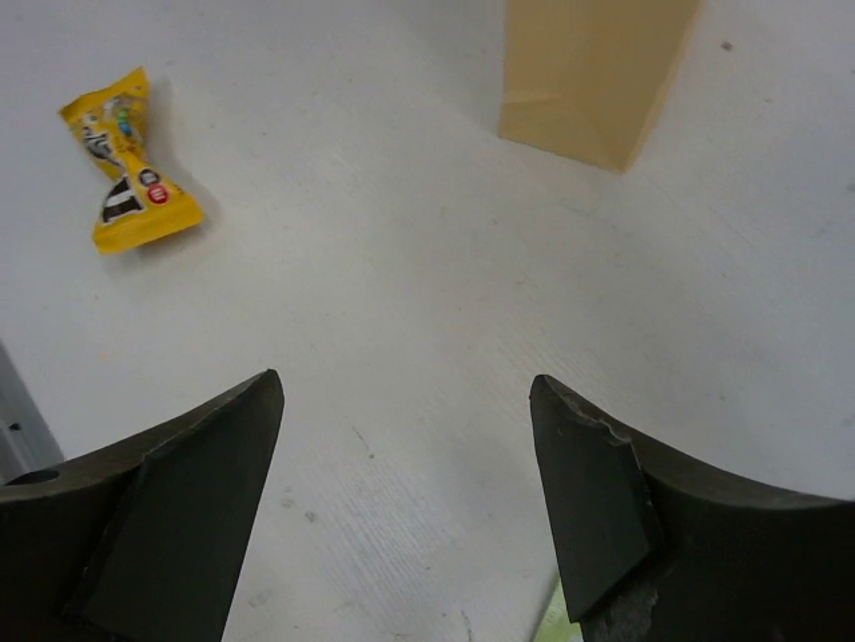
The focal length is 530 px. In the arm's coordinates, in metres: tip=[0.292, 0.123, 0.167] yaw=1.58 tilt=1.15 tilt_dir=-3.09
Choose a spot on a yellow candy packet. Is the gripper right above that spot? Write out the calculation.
Yellow candy packet: pixel (147, 207)
Going straight down, the gripper lands at: (444, 426)
Offset right in the picture ≈ -0.175 m
Offset up in the picture ≈ 0.126 m
Picture right, in the arm's axes = (cos(yaw), sin(yaw)) = (cos(1.58), sin(1.58)) = (-0.009, 1.000)
Picture up, in the arm's axes = (-sin(yaw), cos(yaw)) = (-1.000, -0.009)
Move = offset right × picture right + offset up × picture up = -0.175 × (-0.009, 1.000) + 0.126 × (-1.000, -0.009) = (-0.124, -0.176) m
New position = tip + move = (0.292, 0.123) + (-0.124, -0.176) = (0.168, -0.053) m
Distance to move = √((-0.124)² + (-0.176)²) = 0.215 m
Lined up (within 0.02 m)? 0.215 ≥ 0.02, so no
